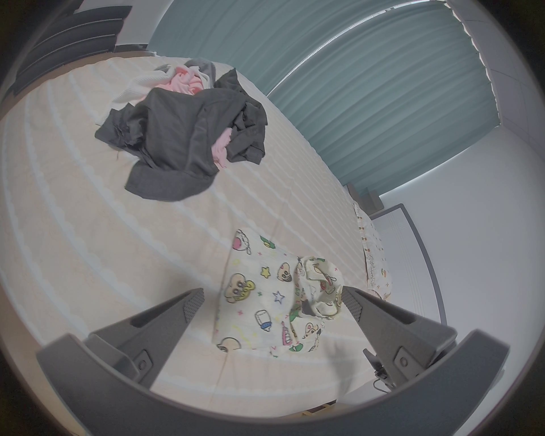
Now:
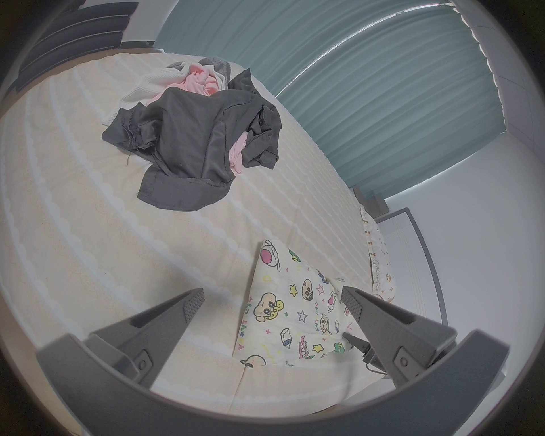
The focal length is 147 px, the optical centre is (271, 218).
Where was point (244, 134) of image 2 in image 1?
[228, 130]
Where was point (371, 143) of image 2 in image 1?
[364, 139]
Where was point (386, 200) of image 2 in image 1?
[380, 197]
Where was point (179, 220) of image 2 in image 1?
[163, 209]
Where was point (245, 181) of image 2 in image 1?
[229, 175]
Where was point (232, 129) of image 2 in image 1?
[214, 124]
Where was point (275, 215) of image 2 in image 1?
[259, 208]
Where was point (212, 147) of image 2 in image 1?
[194, 141]
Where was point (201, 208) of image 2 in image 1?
[184, 199]
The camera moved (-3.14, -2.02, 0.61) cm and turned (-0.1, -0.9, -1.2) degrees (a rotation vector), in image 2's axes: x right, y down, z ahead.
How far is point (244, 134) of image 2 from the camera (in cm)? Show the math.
Same point in image 1: (228, 130)
Lens distortion: too large to triangulate
Depth by eye ≈ 31.8 cm
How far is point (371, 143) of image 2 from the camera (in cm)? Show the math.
Same point in image 1: (364, 139)
Lens distortion: too large to triangulate
Depth by eye ≈ 117.8 cm
